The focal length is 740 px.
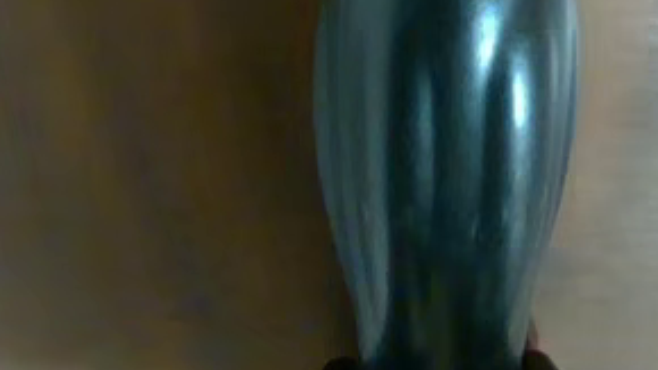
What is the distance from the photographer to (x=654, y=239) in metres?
0.082

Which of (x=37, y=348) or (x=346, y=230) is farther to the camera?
(x=37, y=348)

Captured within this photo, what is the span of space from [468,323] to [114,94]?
0.147 feet

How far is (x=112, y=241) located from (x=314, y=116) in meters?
0.035

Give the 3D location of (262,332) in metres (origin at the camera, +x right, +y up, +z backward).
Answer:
(-0.008, -0.019, -0.097)

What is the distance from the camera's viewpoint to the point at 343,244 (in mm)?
74

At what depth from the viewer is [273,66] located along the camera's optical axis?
0.078 meters

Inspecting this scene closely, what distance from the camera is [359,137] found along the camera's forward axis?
65mm

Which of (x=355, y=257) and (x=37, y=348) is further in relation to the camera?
(x=37, y=348)

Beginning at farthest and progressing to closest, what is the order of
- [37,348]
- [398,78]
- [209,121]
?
[37,348], [209,121], [398,78]

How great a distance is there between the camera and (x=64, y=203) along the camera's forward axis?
91mm

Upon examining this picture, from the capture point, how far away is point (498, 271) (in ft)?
0.223

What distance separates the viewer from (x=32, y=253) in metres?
0.096

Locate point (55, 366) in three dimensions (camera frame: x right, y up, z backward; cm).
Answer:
(-3.6, -2.4, -10.5)

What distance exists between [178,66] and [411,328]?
0.120 feet

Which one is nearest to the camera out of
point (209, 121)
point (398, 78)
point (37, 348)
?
point (398, 78)

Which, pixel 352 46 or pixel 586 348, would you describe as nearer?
pixel 352 46

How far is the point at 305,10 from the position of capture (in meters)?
0.075

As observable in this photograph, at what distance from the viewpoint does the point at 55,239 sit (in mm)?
94

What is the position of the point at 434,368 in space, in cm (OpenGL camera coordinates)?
(1.1, -1.8, -7.4)

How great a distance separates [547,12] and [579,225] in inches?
1.27

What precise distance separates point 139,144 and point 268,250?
0.064ft

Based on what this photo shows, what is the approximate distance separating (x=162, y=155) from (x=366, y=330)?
0.099 feet
